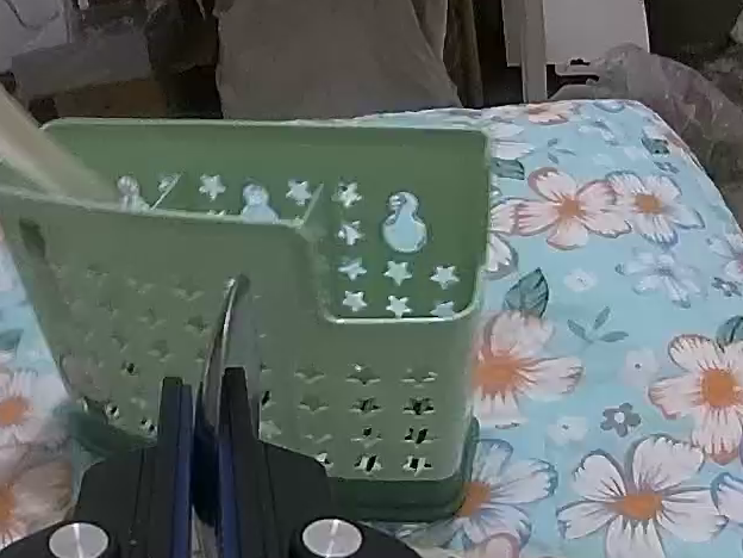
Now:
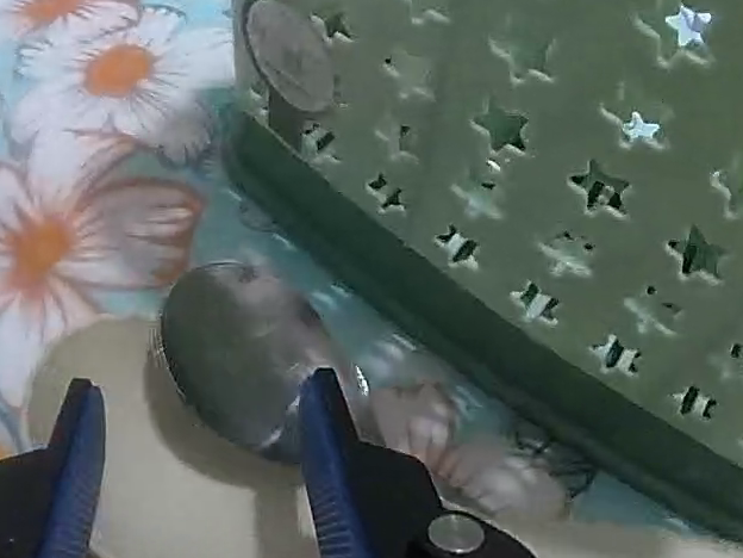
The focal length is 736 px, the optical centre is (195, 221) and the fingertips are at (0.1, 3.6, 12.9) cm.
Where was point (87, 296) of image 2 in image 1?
[29, 521]
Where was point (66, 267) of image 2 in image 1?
[15, 512]
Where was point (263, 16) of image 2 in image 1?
[69, 364]
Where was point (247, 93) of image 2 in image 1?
[76, 401]
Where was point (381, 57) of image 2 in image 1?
[117, 368]
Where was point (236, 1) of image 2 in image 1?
[55, 360]
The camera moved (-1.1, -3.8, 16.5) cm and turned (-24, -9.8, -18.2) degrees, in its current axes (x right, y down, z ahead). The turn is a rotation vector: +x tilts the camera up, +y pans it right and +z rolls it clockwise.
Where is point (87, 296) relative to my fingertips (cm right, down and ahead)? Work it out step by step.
Same point in image 1: (29, 521)
Lens distortion: too large to triangulate
Depth ~ 16.4 cm
Right of the camera = (x - centre x) * depth / focal length = (87 - 195) * 16.4 / 736 = -2.4 cm
Down from the camera = (y - centre y) * depth / focal length = (296 - 221) * 16.4 / 736 = 1.7 cm
Offset = (right, down, depth) - fingertips = (-2.4, 1.7, 16.4) - (0.1, 3.6, 12.9) = (-2.5, -1.9, 3.5) cm
Between the fingers? no
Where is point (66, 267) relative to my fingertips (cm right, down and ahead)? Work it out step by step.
Same point in image 1: (15, 512)
Lens distortion: too large to triangulate
Depth ~ 16.9 cm
Right of the camera = (x - centre x) * depth / focal length = (66 - 195) * 16.9 / 736 = -3.0 cm
Down from the camera = (y - centre y) * depth / focal length = (267 - 221) * 16.9 / 736 = 1.1 cm
Offset = (right, down, depth) - fingertips = (-3.0, 1.1, 16.9) - (0.1, 3.6, 12.9) = (-3.1, -2.5, 4.0) cm
Between the fingers? no
